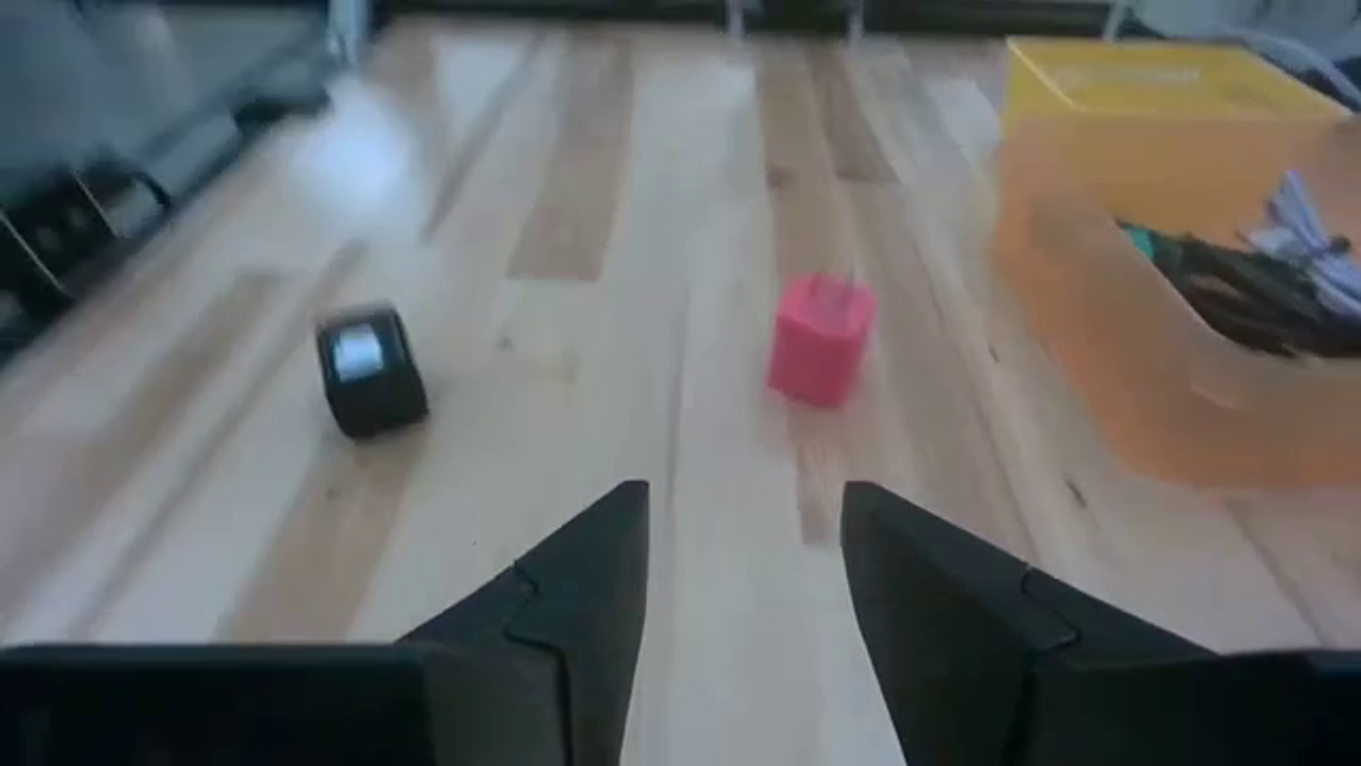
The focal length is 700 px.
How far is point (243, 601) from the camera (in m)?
0.213
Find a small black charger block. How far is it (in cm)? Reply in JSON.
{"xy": [371, 375], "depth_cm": 24.4}
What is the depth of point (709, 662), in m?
0.205
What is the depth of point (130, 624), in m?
0.206
